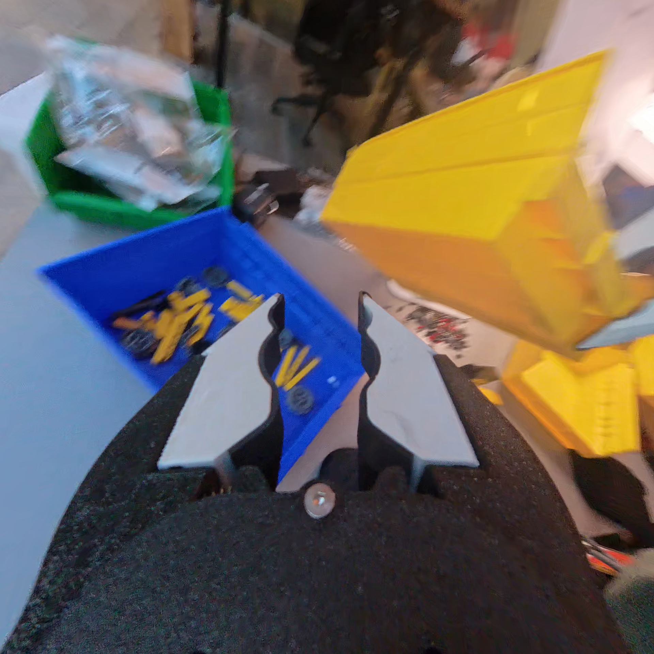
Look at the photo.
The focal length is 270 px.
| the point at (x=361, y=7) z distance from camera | 1.7 m. |
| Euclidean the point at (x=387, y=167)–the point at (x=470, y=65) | 2.8 m. |
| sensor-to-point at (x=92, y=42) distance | 1.7 m. |
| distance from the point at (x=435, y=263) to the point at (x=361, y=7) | 2.4 m. |
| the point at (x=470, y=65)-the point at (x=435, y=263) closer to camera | The point at (x=435, y=263). |
